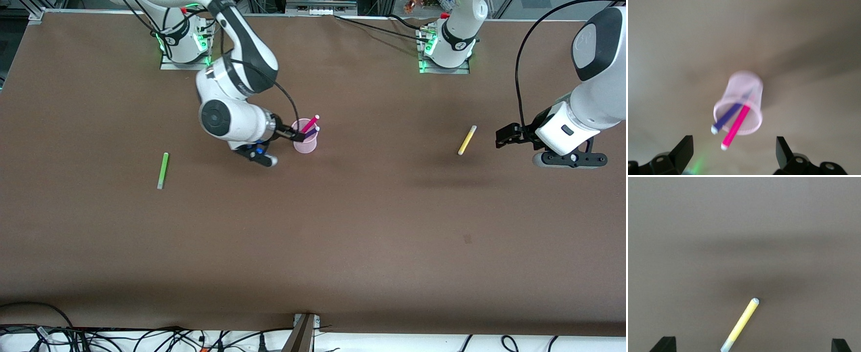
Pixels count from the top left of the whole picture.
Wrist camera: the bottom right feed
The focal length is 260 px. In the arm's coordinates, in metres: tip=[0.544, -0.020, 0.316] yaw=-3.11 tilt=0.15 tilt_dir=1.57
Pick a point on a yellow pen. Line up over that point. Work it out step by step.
Yellow pen: at (740, 326)
Where the gripper would land: (765, 237)
Gap right in the picture ≈ -0.055 m
Gap up in the picture ≈ -0.173 m
Picture right, in the arm's axes = (cos(yaw), sin(yaw)) = (cos(-3.11), sin(-3.11)) = (-1.000, -0.032)
Picture up, in the arm's axes = (-sin(yaw), cos(yaw)) = (0.032, -1.000)
Move = gap right × picture right + gap up × picture up = -0.055 × (-1.000, -0.032) + (-0.173) × (0.032, -1.000) = (0.049, 0.175) m
Goal = tip + move = (0.544, -0.020) + (0.049, 0.175) = (0.593, 0.155) m
Distance to move = √(0.049² + 0.175²) = 0.182 m
Lined up before the move (within 0.02 m)? 0.182 ≥ 0.02, so no
